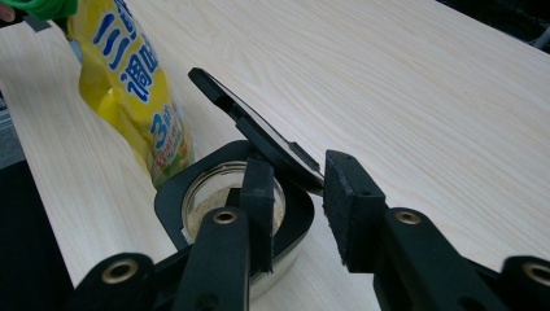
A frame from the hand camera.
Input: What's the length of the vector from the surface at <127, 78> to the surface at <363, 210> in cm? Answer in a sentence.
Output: The straight-line distance between the surface at <127, 78> and the surface at <363, 210> is 13.7 cm.
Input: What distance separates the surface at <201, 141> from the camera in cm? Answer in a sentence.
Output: The range from the camera to the surface at <201, 141> is 28.3 cm.
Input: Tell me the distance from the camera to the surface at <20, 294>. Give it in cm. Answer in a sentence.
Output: The surface at <20, 294> has a depth from the camera of 28.3 cm.
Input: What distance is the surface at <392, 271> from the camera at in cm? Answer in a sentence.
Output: The depth of the surface at <392, 271> is 6.9 cm.
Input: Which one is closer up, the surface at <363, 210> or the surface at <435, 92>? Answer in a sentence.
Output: In this photo, of the surface at <363, 210> and the surface at <435, 92>, the one closer to the camera is the surface at <363, 210>.
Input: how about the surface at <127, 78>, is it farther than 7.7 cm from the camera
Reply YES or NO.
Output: YES
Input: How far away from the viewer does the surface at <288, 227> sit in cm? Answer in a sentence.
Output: Measured from the camera, the surface at <288, 227> is 15.1 cm away.
